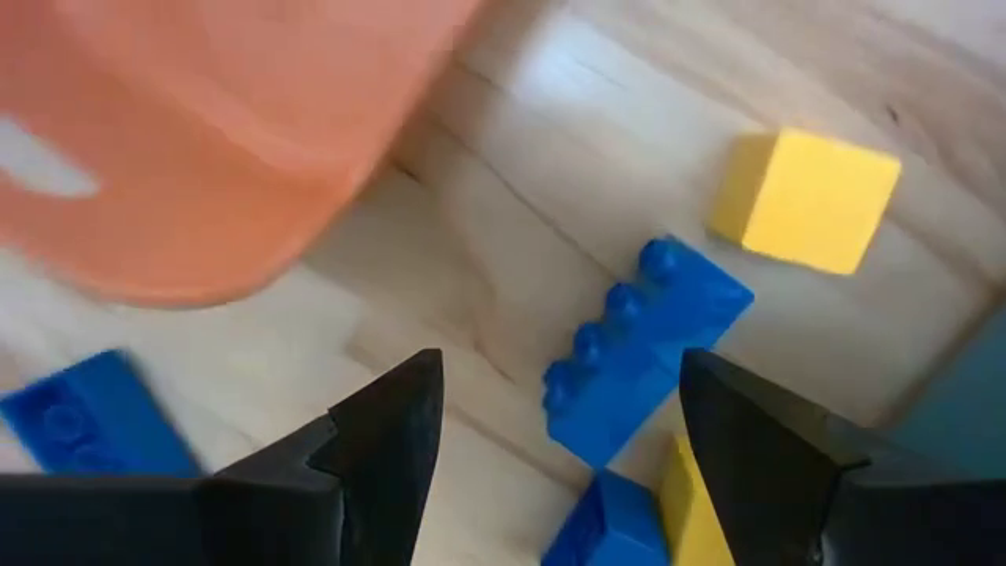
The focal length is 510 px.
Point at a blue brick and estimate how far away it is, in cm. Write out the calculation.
Location: (671, 312)
Edges: (563, 444), (708, 260)
Apparent span = √((708 - 563)² + (444 - 260)²) = 234 px
Physical span ≈ 6.3 cm
Distance from the camera = focal length · physical span / apparent span = 510 · 6.3 / 234 = 13.7 cm
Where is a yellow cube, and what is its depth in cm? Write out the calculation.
Location: (808, 186)
Edges: (785, 259), (822, 137)
Apparent span = √((822 - 785)² + (259 - 137)²) = 127 px
Physical span ≈ 3.0 cm
Distance from the camera = focal length · physical span / apparent span = 510 · 3.0 / 127 = 12.0 cm
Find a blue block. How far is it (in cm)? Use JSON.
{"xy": [85, 417], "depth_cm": 16.4}
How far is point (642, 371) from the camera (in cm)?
13.3
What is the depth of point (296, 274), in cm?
16.7
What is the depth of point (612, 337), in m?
0.136
